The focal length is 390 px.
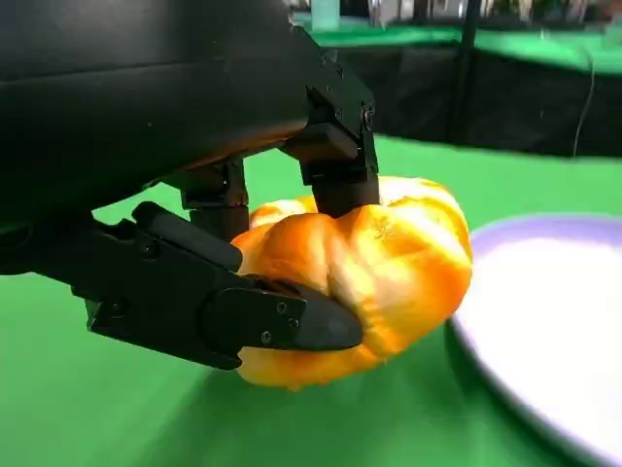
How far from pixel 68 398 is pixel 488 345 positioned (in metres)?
0.202

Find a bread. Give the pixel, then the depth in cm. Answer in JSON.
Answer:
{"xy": [369, 263], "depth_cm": 12.6}

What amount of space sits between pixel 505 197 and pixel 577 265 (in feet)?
0.420

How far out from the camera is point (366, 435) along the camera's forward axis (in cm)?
15.5

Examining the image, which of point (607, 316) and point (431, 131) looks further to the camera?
point (431, 131)

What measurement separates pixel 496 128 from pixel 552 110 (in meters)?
0.105

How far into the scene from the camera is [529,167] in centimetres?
43.0

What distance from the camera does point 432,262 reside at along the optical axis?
0.128m

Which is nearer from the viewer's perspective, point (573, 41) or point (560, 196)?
point (560, 196)

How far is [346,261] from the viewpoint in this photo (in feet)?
0.407

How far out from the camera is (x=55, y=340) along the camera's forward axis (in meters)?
0.208

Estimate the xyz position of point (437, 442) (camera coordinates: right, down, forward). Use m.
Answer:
(0.049, 0.084, 0.153)

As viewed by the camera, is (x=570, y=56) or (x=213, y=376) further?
(x=570, y=56)

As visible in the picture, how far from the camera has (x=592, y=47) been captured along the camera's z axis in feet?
2.562

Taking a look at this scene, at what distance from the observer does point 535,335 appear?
0.197 m

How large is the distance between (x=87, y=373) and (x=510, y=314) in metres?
0.222

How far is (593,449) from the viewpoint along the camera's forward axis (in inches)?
4.92

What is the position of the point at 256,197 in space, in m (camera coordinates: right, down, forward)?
(-0.058, -0.036, 0.374)
